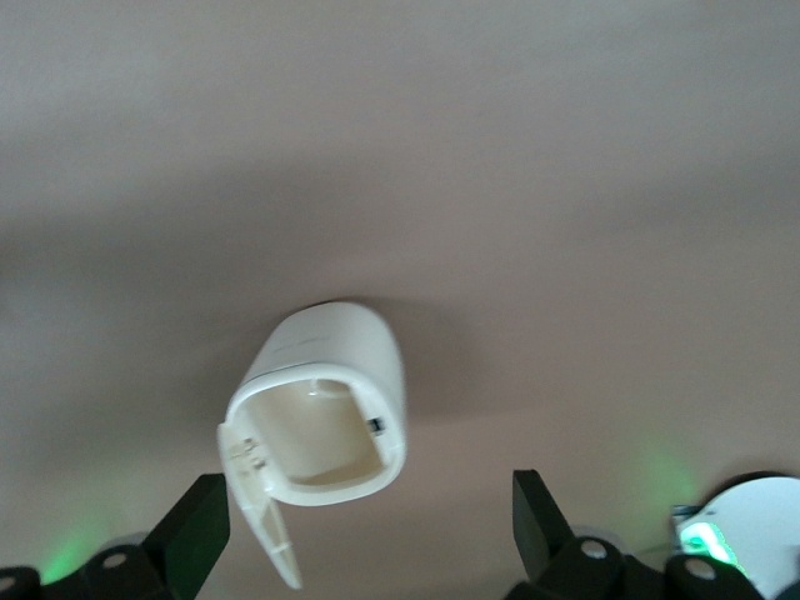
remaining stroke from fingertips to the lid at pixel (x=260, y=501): 24 cm
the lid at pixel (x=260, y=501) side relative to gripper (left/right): left
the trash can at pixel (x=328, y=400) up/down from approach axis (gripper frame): 7 cm down
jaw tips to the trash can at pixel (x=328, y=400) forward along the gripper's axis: 27 cm
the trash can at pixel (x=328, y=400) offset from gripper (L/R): 6 cm left
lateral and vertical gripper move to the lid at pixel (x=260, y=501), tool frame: 12 cm left; 15 cm down
